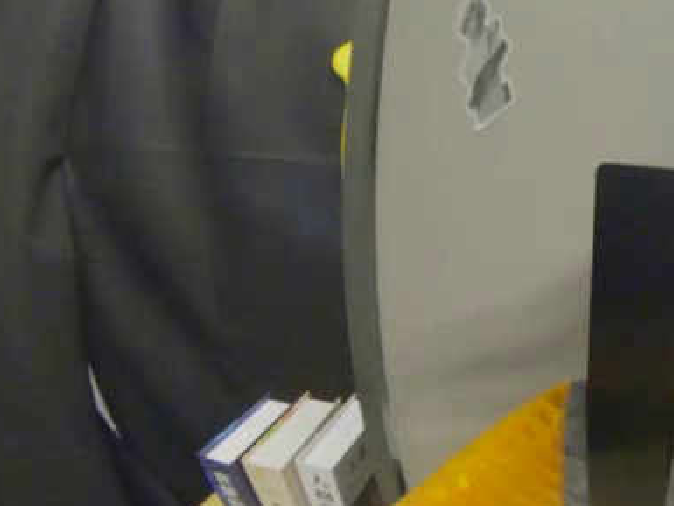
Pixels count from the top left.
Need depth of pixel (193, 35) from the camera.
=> 0.898 m
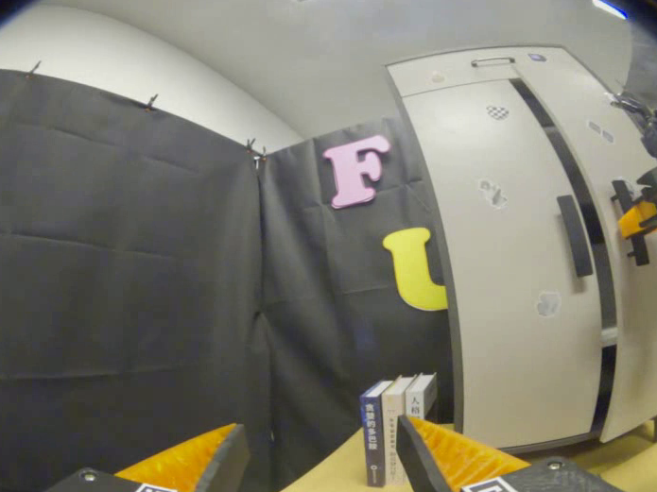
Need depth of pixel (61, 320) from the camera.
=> 0.496 m
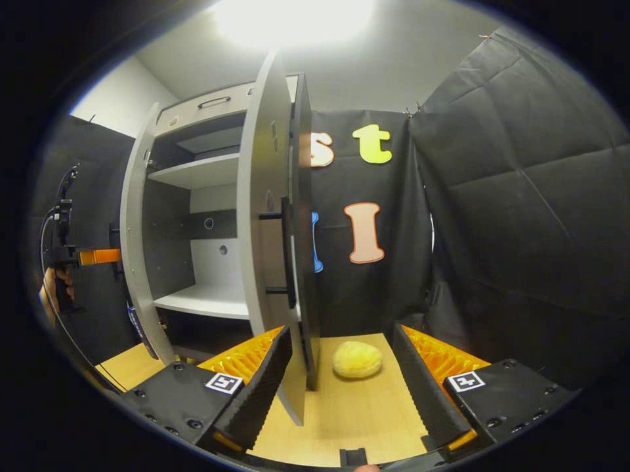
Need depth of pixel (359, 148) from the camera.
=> 0.926 m
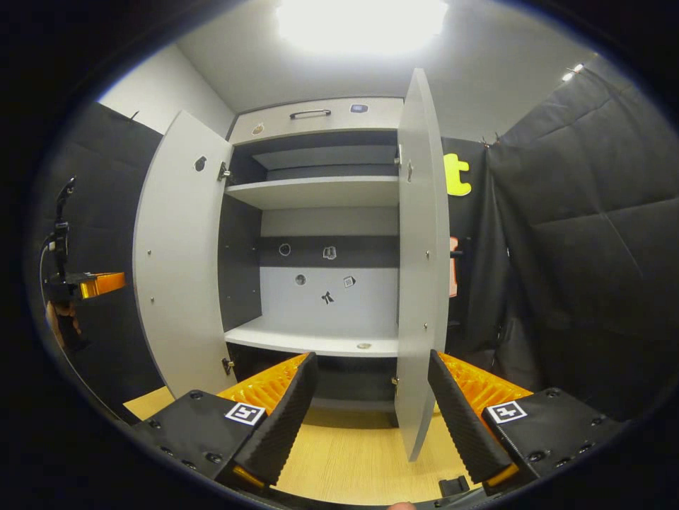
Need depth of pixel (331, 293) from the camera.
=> 0.691 m
